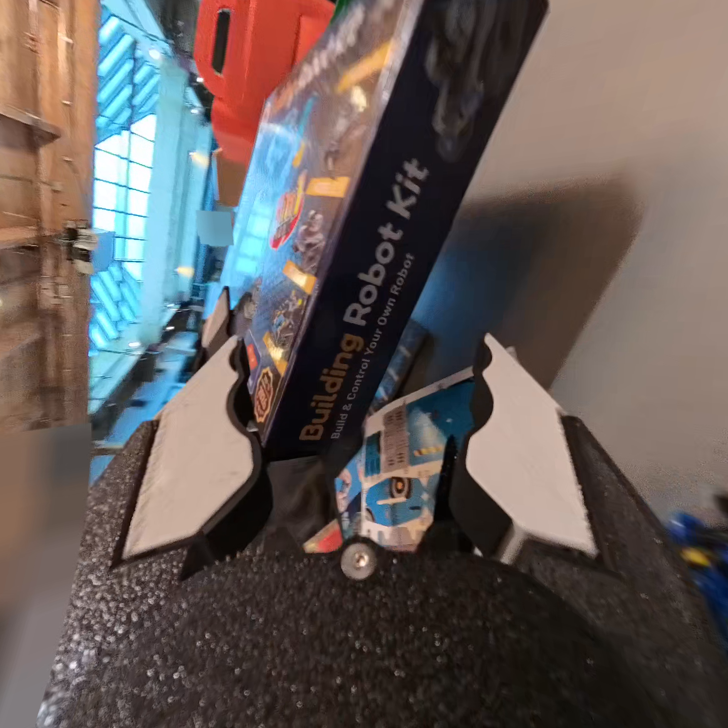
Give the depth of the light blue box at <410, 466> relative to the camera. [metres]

I'd estimate 0.235 metres.

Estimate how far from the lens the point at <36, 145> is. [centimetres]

369.3 centimetres, roughly.

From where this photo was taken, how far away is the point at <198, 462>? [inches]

About 2.9 inches.

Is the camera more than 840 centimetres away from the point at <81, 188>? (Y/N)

N

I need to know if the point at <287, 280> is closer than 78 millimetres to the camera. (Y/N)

N

